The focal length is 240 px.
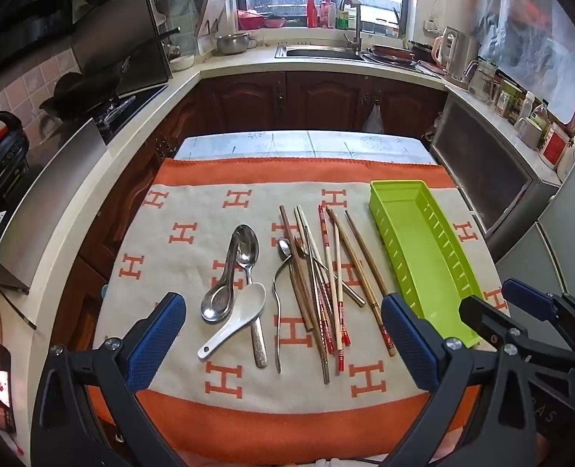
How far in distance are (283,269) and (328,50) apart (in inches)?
47.19

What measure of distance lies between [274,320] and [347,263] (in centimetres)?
13.0

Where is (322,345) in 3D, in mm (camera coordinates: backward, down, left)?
(-255, 134, -42)

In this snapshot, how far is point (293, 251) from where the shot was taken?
1.057 ft

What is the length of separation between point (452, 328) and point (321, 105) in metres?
0.90

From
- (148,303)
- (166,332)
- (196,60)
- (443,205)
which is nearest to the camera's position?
(166,332)

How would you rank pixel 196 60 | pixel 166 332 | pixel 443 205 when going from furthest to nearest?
pixel 196 60, pixel 443 205, pixel 166 332

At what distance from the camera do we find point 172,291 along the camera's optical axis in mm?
299

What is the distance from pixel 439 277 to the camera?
0.30 meters

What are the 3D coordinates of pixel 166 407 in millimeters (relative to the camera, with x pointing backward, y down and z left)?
(-200, 216, 146)

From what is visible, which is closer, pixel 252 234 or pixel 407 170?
pixel 252 234

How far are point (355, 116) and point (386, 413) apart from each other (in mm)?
1009

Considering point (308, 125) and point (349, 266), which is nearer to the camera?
point (349, 266)

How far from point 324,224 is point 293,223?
0.05m

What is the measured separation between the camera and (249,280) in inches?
12.23

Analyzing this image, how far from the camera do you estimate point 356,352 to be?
0.823 ft

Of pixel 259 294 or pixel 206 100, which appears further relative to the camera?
pixel 206 100

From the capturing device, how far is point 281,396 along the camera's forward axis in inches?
8.72

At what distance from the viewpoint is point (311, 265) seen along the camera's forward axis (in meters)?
0.31

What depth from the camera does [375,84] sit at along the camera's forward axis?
760 mm

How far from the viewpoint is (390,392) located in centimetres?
21.5

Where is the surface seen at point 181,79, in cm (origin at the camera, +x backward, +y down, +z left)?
(-64.8, -55.0, 38.1)

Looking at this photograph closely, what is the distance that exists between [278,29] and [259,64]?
1.818ft
